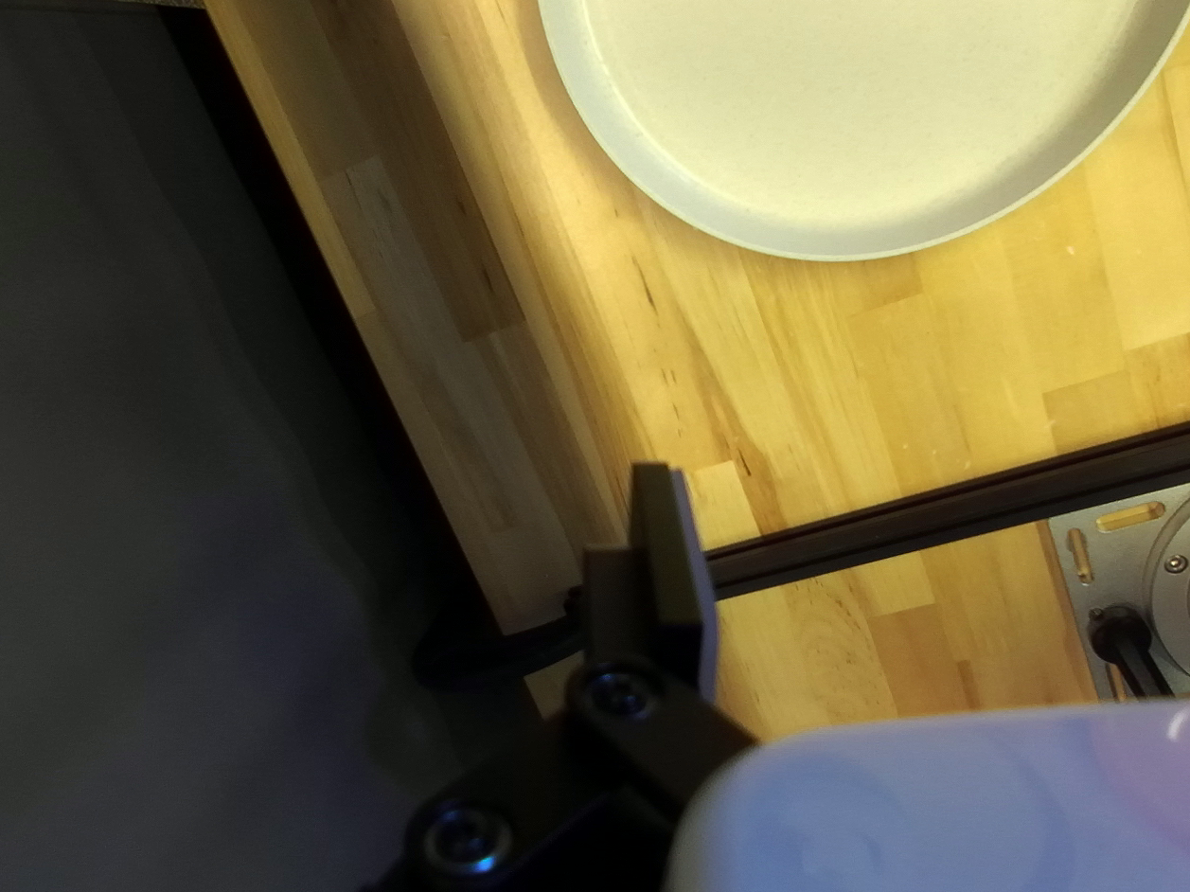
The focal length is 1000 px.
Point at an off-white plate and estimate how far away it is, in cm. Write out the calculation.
Pixel: (856, 103)
Edge pixels: (581, 116), (1123, 116)
Apparent size = 1123 - 581 = 542 px
Actual size: about 21.4 cm
Distance = focal length * actual size / apparent size = 1000 * 21.4 / 542 = 39.5 cm
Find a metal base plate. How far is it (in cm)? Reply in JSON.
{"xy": [1084, 579], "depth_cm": 47.7}
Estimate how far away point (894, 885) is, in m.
0.066
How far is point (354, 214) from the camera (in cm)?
48.1
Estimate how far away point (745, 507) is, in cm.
50.0
